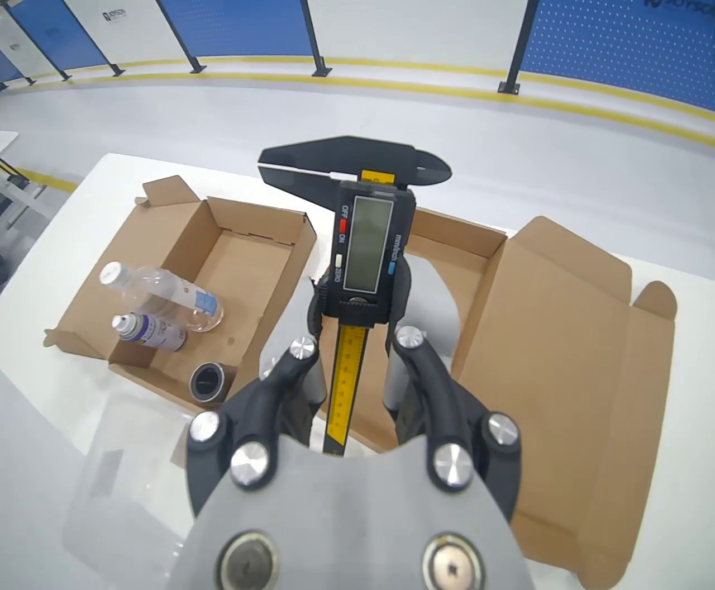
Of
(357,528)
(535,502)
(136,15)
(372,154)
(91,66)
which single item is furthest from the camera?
(91,66)

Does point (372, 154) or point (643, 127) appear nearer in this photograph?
point (372, 154)

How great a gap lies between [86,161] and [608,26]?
4050mm

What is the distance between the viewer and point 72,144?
247.0cm

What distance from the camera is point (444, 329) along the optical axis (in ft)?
0.30

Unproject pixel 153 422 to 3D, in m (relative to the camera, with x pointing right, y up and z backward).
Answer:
(-0.315, -0.212, -0.392)

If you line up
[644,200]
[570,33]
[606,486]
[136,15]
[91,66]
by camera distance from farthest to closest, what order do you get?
[91,66], [136,15], [570,33], [644,200], [606,486]

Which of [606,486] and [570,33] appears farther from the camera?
[570,33]

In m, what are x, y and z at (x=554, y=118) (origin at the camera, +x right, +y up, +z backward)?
(1.239, 1.047, -1.600)

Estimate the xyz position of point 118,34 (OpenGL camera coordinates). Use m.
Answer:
(-2.623, 2.736, -2.542)

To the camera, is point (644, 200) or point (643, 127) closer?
point (644, 200)

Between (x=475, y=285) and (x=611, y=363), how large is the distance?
193 millimetres

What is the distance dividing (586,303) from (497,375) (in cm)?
16.9

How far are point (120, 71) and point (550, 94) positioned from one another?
4655mm

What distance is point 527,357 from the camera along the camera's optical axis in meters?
0.31

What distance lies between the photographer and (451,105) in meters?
1.79

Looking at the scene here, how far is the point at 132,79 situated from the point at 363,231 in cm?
454.4

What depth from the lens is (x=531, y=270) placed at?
0.35 m

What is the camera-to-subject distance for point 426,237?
45.3cm

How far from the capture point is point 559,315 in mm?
334

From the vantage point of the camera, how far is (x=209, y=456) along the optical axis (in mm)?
63

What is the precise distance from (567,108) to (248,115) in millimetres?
2308

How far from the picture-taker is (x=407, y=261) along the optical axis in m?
0.11
